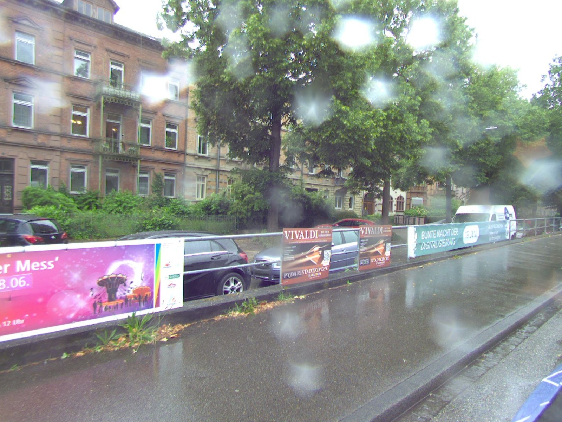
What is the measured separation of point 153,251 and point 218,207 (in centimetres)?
1915

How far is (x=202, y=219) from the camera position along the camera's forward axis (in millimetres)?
20668

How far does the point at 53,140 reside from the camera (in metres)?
21.1

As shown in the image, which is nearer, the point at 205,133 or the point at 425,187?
the point at 205,133

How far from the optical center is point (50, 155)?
21.0 meters

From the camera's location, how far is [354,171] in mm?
24479

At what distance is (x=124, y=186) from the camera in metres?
24.2

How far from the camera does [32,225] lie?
10131 millimetres

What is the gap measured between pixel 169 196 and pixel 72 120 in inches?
327

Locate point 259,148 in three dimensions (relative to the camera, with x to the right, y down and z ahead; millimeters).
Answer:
(-998, -2718, 15694)

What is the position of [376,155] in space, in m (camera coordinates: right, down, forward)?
(4.52, -2.52, 16.58)

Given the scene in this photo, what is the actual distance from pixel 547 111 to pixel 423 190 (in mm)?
25066

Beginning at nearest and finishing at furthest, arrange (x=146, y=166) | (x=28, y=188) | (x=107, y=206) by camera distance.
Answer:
(x=28, y=188), (x=107, y=206), (x=146, y=166)

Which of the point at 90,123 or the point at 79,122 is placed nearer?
the point at 90,123

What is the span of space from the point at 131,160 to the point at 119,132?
6.65 feet

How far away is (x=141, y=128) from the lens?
25.5 metres

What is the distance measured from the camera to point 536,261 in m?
9.04

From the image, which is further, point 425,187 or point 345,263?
point 425,187

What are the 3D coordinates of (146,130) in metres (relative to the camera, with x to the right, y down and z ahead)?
(-10.08, -5.77, 25.83)

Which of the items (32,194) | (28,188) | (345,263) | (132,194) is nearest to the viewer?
(345,263)

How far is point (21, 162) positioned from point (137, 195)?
654 centimetres

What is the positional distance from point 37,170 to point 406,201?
4616 cm

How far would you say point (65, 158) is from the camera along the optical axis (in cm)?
2163
